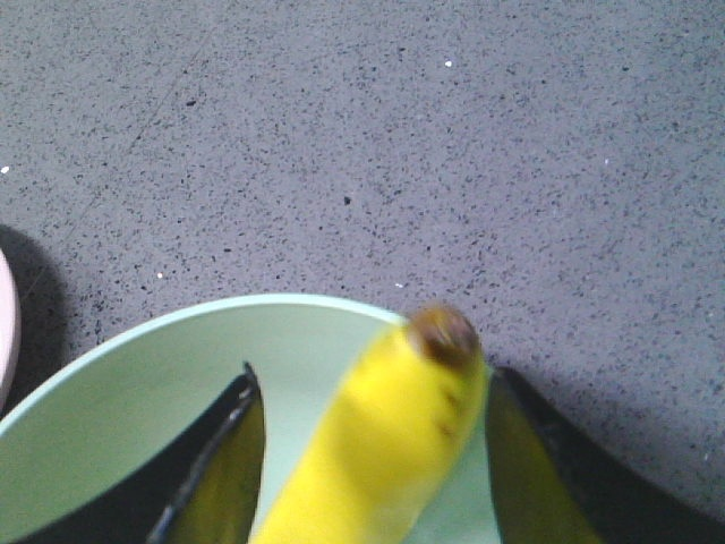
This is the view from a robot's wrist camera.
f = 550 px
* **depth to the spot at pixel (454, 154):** 31.2 cm
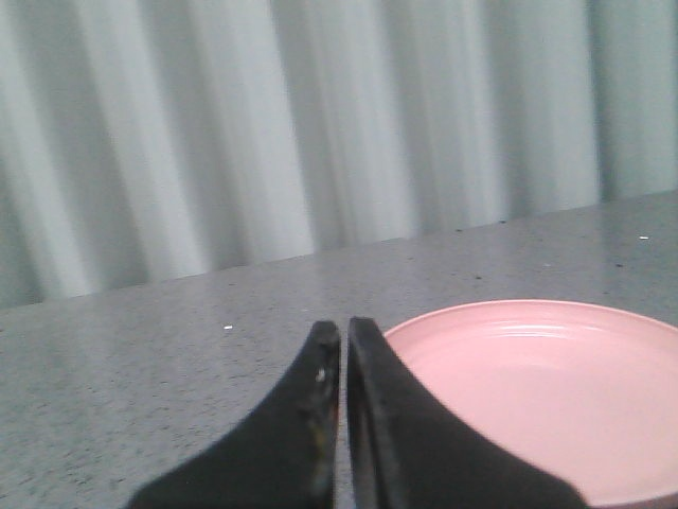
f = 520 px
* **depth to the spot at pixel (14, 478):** 30.8 cm
